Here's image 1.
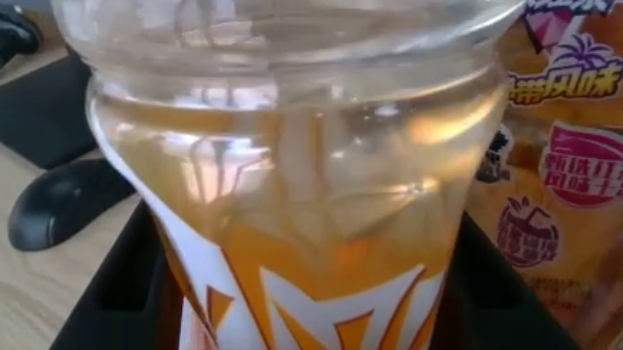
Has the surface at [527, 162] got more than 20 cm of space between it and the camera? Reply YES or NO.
NO
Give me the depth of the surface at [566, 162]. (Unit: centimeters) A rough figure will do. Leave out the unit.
10
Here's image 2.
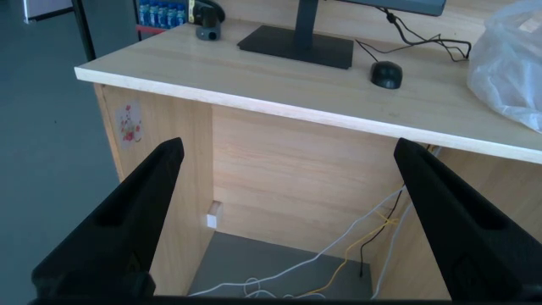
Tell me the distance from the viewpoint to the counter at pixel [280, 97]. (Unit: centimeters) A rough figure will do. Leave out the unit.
38
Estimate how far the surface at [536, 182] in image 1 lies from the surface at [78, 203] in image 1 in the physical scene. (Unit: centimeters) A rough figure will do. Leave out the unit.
27
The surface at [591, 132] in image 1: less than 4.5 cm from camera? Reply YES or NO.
NO
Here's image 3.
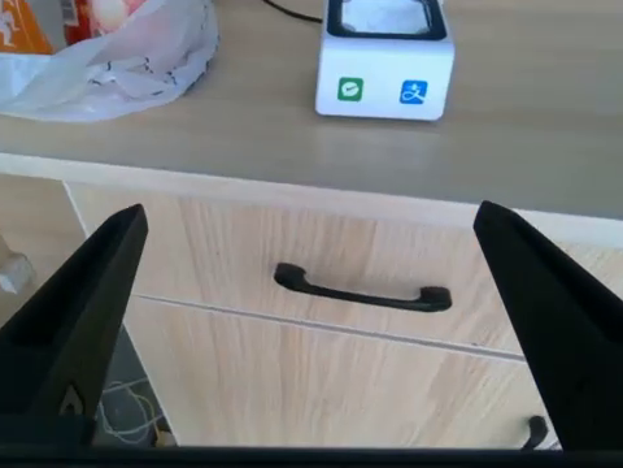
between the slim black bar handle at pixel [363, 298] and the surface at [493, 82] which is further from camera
surface at [493, 82]
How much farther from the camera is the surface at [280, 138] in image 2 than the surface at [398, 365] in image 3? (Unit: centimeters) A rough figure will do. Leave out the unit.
51
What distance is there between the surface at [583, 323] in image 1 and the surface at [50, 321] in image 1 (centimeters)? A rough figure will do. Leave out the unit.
24
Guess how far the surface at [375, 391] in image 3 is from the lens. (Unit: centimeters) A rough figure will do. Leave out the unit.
41
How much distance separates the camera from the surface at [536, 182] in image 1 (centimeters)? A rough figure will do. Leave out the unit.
10
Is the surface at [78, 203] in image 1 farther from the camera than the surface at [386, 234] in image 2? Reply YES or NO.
NO
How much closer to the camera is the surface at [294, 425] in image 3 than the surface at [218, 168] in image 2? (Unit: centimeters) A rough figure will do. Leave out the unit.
51
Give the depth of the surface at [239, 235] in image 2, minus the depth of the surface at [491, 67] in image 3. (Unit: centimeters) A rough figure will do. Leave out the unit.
83
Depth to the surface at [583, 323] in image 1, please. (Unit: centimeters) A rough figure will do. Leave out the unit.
12
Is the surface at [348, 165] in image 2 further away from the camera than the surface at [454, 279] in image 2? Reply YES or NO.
YES
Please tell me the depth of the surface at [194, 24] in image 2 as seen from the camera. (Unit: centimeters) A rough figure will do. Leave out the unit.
62
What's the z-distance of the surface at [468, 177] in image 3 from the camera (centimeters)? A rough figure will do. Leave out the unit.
28
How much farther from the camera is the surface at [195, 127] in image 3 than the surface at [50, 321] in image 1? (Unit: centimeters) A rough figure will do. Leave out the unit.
7
